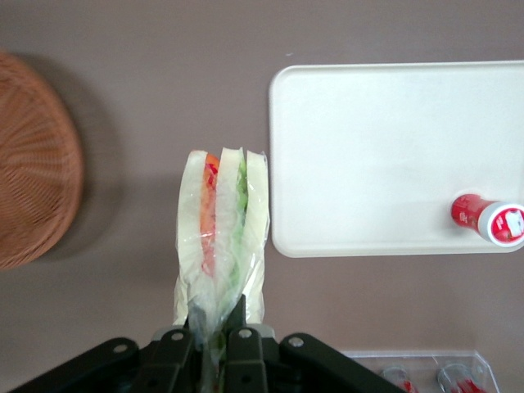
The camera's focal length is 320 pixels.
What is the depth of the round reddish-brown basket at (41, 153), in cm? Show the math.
True size ≈ 22.9 cm
Edge pixels: (41, 79), (41, 255)
Apparent size = 255 − 79 = 176 px
Depth = focal length × true size ÷ apparent size = 320 × 22.9 ÷ 176 = 41.6 cm
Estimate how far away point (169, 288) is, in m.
0.500
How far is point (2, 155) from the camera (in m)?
0.447
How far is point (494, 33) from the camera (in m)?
0.418
